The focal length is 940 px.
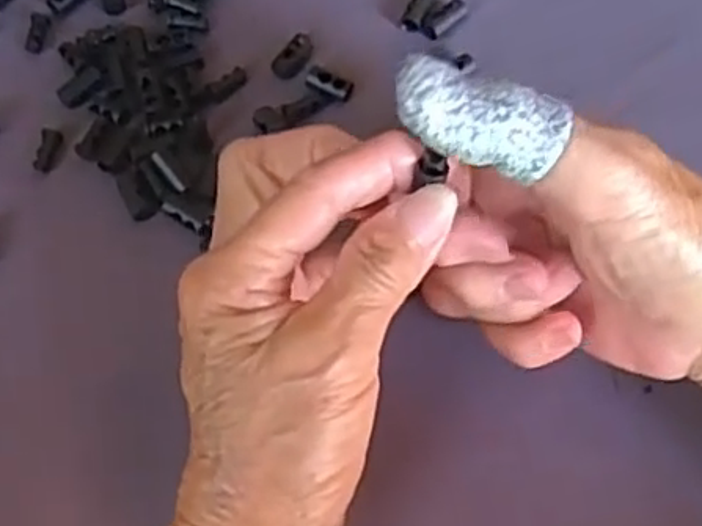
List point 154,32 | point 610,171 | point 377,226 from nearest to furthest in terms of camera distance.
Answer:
1. point 610,171
2. point 377,226
3. point 154,32

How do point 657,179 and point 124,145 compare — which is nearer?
point 657,179

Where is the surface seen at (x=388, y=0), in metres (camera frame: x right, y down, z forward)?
(0.015, -0.108, 0.387)

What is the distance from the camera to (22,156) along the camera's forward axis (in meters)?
0.36

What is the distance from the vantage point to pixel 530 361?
29.5cm

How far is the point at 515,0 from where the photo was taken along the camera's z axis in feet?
1.26

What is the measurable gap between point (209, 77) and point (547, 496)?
20.1 cm

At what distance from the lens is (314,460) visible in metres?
0.24

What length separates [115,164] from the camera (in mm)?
352

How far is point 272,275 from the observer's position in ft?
0.85

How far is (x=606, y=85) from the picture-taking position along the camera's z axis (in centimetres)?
36.9

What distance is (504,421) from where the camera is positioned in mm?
315

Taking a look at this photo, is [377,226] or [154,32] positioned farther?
[154,32]

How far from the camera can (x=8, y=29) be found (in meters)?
0.38

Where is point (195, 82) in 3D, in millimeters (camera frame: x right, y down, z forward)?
(-61, -71, 367)

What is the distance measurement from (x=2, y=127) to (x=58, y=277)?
6.9 cm

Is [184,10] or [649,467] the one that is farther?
[184,10]

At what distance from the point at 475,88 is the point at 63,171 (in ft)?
0.60

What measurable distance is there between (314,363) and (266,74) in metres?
0.17

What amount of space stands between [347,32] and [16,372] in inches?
7.26

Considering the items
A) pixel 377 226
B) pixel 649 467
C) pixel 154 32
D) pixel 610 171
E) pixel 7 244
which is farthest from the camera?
pixel 154 32

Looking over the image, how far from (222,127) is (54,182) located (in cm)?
6.7

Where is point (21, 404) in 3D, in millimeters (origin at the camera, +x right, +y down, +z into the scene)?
(-116, 50, 324)
